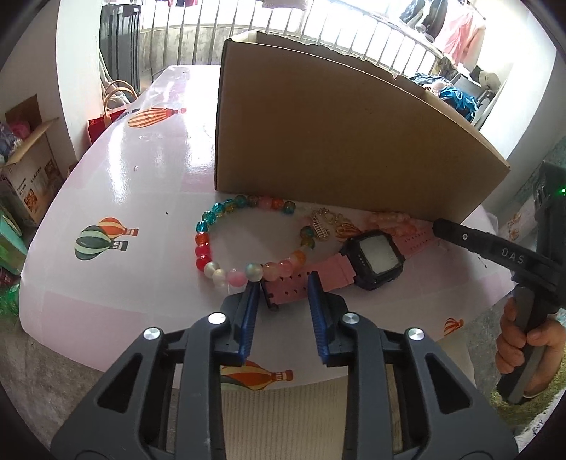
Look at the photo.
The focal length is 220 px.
<question>Which is more close to camera, the spot at pixel [161, 180] or the spot at pixel [307, 345]?</question>
<answer>spot at pixel [307, 345]</answer>
<question>For the spot at pixel [159, 82] and the spot at pixel [287, 207], how much farther from the camera is the first in cm? Just the number.</question>
<answer>12.7</answer>
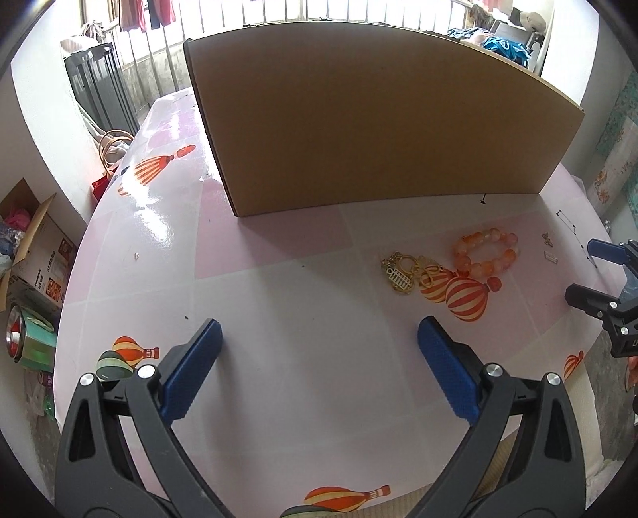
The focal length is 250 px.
<question>Which is more close to camera, the spot at pixel [151, 314] or the spot at pixel [418, 232]?</question>
<answer>spot at pixel [151, 314]</answer>
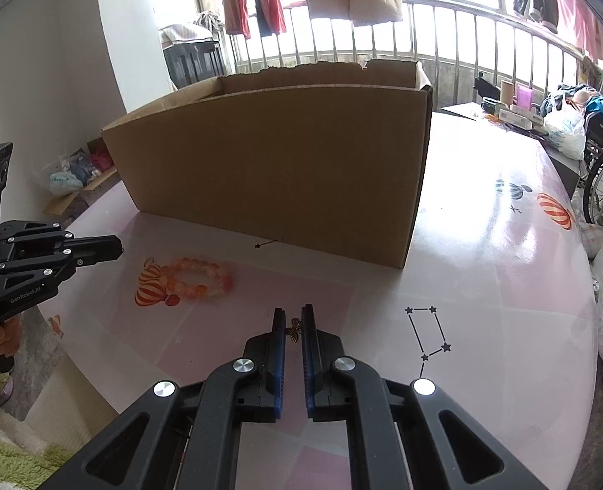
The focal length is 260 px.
<question>Which is more close to camera, the spot at pixel [485, 118] or the spot at pixel [411, 180]?</question>
<answer>spot at pixel [411, 180]</answer>
